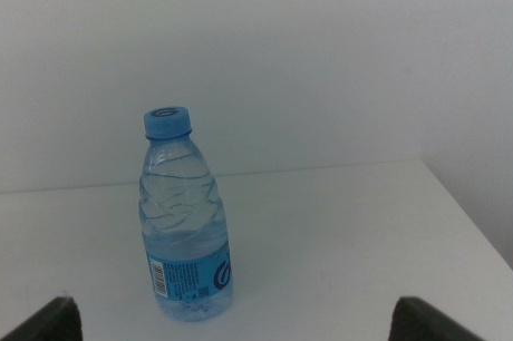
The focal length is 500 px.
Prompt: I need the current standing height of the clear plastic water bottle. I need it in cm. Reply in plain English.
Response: As it sits, the clear plastic water bottle is 15.8cm tall.

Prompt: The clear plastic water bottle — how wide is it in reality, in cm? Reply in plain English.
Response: The true width of the clear plastic water bottle is 6.1cm.

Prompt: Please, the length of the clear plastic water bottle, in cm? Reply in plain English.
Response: The maximum extent of the clear plastic water bottle is roughly 16.0cm.

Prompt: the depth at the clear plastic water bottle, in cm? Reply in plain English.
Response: In camera coordinates, the clear plastic water bottle has a depth of 35.4cm.

